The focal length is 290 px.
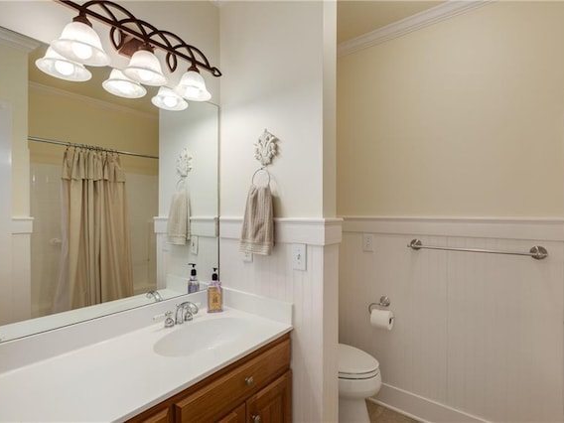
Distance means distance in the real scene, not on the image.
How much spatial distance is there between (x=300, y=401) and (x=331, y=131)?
1.34 meters

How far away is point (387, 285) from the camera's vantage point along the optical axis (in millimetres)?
2018

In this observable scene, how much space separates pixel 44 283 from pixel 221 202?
91 centimetres

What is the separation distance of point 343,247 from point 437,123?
1090mm

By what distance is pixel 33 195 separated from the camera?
45.1 inches

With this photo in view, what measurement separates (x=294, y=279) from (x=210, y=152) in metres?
0.92

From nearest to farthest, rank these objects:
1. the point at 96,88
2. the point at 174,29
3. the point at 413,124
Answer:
the point at 96,88 → the point at 174,29 → the point at 413,124

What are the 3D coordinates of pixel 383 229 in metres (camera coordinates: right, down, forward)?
(0.73, 0.13, 2.02)

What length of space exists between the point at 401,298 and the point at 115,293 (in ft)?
5.67

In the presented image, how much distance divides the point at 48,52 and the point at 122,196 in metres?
0.63

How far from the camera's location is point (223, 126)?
178 centimetres

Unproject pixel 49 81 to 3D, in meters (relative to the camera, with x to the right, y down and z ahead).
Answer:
(-0.91, -0.51, 1.17)

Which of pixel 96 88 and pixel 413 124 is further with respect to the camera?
pixel 413 124

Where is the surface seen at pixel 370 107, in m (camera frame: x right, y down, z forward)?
(0.66, -0.77, 2.10)

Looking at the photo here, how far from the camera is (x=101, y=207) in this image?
4.45ft

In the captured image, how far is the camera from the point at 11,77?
109 centimetres

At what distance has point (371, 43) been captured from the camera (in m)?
2.07

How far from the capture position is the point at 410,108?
193 cm

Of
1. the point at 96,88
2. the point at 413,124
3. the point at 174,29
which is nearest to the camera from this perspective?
the point at 96,88

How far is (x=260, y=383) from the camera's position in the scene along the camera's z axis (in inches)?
49.0

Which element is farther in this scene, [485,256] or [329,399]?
[485,256]

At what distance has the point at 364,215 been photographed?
2123mm
